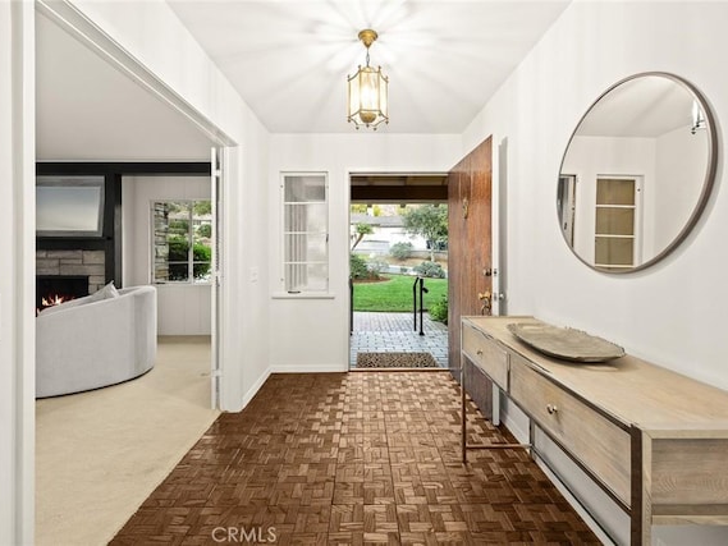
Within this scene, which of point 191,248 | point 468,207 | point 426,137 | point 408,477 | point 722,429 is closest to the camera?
point 722,429

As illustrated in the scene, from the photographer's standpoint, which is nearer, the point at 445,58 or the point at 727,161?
the point at 727,161

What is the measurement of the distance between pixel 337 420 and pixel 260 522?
1.24m

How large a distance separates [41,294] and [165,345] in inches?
71.1

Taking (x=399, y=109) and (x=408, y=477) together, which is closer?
(x=408, y=477)

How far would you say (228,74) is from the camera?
3016 mm

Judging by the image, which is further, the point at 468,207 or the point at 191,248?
the point at 191,248

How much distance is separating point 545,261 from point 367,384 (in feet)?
7.01

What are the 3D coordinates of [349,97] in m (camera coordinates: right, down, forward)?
(-0.08, -0.98, 2.46)

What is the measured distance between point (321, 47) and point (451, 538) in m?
2.63

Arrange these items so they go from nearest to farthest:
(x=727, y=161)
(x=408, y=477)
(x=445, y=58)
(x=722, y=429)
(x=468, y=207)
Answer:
(x=722, y=429) → (x=727, y=161) → (x=408, y=477) → (x=445, y=58) → (x=468, y=207)

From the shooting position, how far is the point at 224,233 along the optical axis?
3.29 metres

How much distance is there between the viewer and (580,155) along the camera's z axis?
2.01 m

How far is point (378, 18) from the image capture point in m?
2.30

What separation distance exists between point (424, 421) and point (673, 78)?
2.44m

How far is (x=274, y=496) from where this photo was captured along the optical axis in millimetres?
2150

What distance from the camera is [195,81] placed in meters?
2.55

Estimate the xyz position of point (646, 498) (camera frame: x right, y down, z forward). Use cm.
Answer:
(60, 48, 92)

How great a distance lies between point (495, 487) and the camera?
2.22m

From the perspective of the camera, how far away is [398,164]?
441 cm

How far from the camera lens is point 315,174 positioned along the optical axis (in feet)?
14.6

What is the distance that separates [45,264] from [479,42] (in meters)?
6.01

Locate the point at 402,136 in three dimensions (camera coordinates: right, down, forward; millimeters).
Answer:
(381, -1363, 4386)
